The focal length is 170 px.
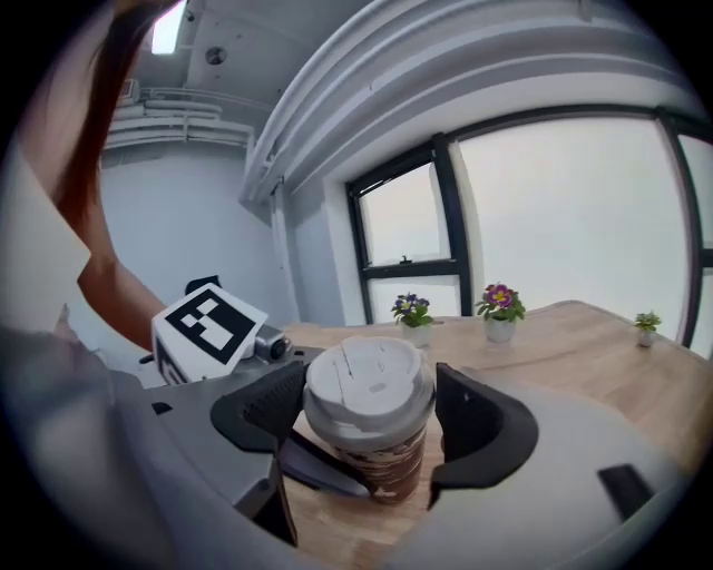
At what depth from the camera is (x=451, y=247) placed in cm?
99.3

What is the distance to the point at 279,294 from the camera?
1.981m

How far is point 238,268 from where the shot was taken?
166.1 centimetres

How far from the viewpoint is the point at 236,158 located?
4.992ft

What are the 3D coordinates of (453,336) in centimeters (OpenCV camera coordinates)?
(27.1, 15.9, 46.4)

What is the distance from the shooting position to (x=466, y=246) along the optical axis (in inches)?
36.14

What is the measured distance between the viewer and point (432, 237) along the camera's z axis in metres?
1.123

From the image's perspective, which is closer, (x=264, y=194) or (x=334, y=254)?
(x=334, y=254)

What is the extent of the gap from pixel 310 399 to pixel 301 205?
6.291ft

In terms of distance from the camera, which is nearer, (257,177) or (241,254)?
(257,177)

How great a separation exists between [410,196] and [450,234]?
434 millimetres

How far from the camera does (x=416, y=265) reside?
47.94 inches

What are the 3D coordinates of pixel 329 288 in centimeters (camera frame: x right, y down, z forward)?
(-32.8, 4.1, 153.2)

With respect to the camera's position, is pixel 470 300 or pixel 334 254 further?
pixel 334 254

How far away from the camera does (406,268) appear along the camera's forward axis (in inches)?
50.58

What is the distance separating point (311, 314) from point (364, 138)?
1.788 metres

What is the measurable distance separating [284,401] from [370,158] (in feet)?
4.757
